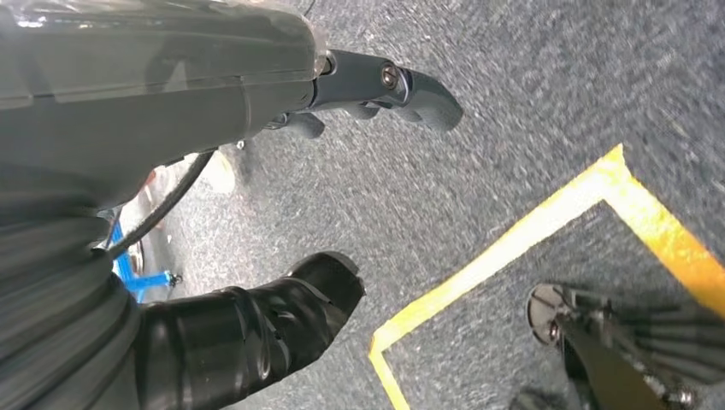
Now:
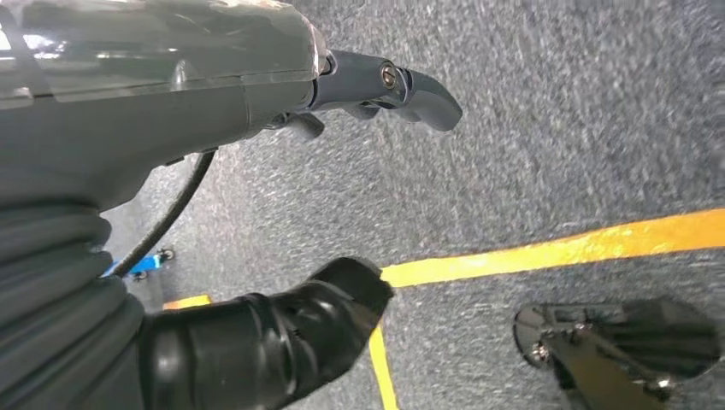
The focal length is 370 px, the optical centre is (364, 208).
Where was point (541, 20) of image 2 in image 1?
out of view
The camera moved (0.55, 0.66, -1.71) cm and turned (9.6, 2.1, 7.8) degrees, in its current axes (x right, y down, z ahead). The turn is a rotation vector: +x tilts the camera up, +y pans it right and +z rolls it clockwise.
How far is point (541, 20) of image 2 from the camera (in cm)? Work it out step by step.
Same point in image 1: out of view, so can't triangulate
Depth ≈ 19.9 cm
